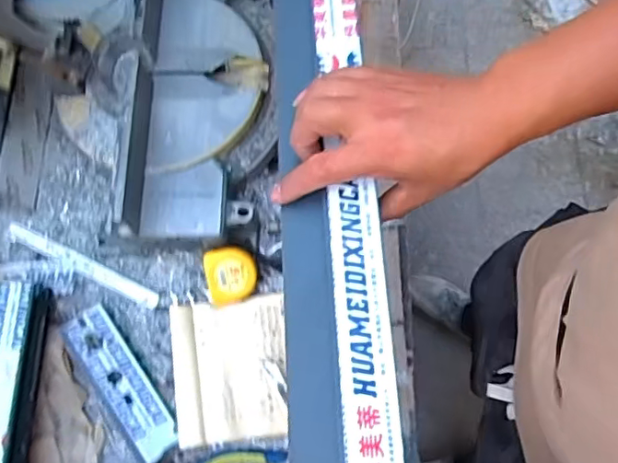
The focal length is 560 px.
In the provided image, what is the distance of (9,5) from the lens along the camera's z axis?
25.10 inches

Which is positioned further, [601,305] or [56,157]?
[56,157]

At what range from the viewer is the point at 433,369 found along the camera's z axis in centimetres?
139.6

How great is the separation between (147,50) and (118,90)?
0.069 metres

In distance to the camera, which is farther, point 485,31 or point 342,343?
point 485,31

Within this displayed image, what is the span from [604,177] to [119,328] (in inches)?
52.35

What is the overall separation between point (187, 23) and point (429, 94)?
1.706 feet

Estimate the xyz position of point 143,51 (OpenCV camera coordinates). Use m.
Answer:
(-0.226, -0.246, 0.764)

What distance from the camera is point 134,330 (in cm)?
75.8

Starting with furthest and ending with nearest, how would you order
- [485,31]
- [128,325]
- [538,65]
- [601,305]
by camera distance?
[485,31]
[128,325]
[538,65]
[601,305]

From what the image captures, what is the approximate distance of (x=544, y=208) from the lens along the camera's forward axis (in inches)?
59.28

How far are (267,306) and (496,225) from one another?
3.132ft

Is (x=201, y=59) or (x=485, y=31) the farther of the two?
(x=485, y=31)

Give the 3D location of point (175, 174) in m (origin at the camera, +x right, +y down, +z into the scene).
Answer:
(-0.175, -0.075, 0.735)

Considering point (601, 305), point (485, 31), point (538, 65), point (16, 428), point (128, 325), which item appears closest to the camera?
point (601, 305)

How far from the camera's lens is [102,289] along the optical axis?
774 mm

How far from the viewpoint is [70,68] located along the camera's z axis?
0.724 metres

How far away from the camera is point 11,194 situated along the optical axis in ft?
2.503

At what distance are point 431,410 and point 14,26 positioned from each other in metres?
1.173

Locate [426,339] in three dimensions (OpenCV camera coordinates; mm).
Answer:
(298, 272, 1408)

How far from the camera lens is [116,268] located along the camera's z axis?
0.780 metres

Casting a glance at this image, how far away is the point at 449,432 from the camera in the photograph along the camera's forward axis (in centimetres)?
134.5

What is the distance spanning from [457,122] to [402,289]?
394 millimetres
